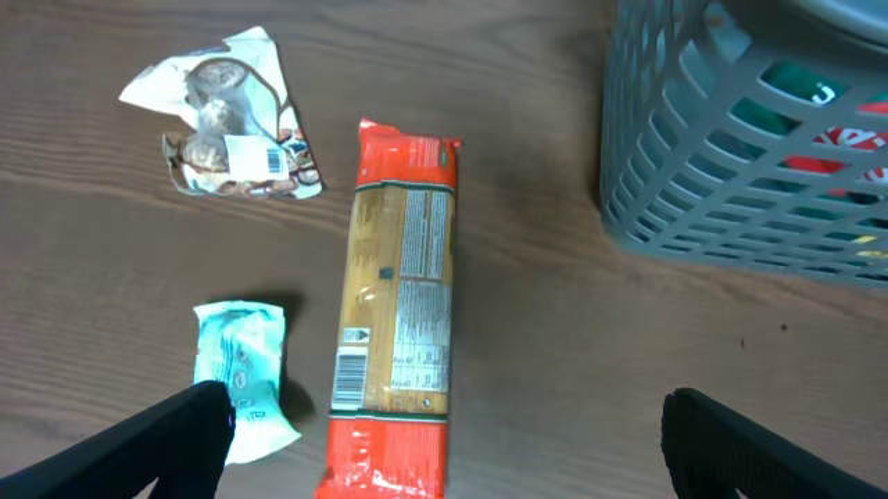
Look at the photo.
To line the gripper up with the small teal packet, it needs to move 146 mm to the left.
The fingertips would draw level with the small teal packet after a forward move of 180 mm.
